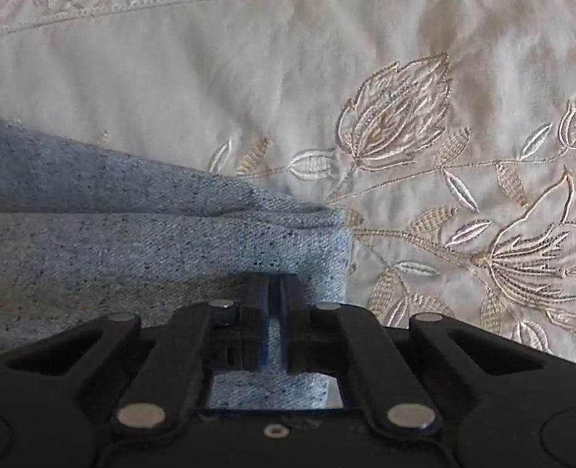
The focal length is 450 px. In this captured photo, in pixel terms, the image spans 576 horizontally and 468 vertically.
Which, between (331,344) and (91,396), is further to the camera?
(331,344)

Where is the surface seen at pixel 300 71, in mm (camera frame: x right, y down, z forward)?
(5, -70, 190)

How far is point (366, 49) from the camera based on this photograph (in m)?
0.186

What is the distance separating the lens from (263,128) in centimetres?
18.7

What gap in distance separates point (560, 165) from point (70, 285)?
190mm

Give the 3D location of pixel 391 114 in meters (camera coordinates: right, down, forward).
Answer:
(0.042, -0.047, 0.177)

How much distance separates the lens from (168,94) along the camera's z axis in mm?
202

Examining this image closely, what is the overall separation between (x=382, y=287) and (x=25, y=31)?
0.263m

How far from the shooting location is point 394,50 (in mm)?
183

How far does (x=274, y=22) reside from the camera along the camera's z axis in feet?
0.653

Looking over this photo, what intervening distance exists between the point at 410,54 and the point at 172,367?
0.535 feet

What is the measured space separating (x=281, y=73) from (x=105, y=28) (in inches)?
4.48

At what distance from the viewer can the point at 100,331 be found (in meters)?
0.084

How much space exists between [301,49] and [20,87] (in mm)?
168

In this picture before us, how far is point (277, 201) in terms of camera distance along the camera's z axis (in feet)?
0.558

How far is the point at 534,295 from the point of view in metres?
0.153

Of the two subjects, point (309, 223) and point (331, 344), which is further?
point (309, 223)

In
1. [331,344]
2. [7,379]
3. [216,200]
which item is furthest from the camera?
[216,200]

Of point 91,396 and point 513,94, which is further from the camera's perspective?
point 513,94

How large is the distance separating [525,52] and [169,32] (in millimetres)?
172

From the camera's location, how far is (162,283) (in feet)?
0.488

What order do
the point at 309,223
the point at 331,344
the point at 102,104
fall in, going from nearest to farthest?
the point at 331,344 < the point at 309,223 < the point at 102,104

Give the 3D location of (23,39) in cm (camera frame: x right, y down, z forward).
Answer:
(-17.0, -11.9, 23.8)
